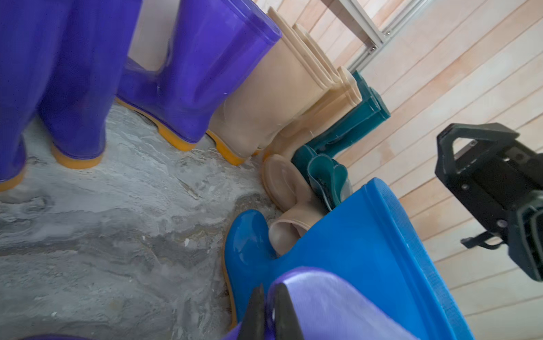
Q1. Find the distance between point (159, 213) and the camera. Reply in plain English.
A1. Point (159, 213) lies at roughly 35 cm from the camera.

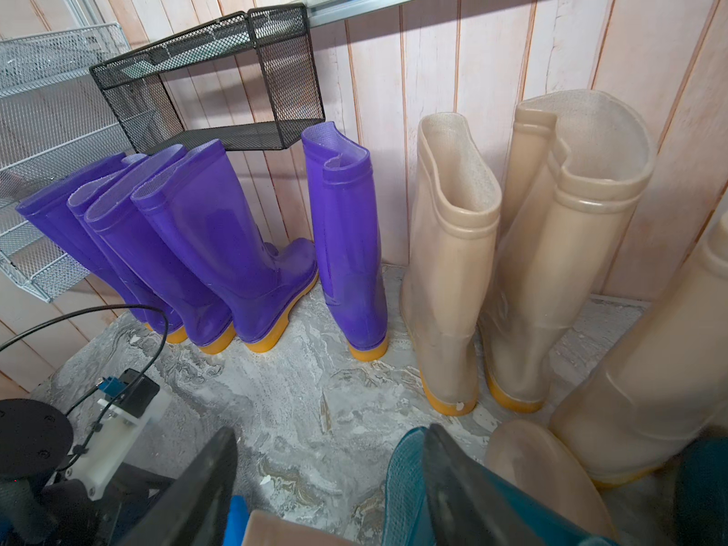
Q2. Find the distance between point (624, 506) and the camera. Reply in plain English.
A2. Point (624, 506) lies at roughly 30 cm from the camera.

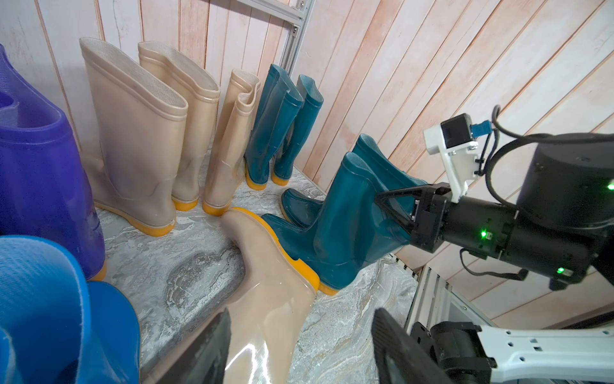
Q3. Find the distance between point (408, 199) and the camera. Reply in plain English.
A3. Point (408, 199) lies at roughly 31 cm from the camera.

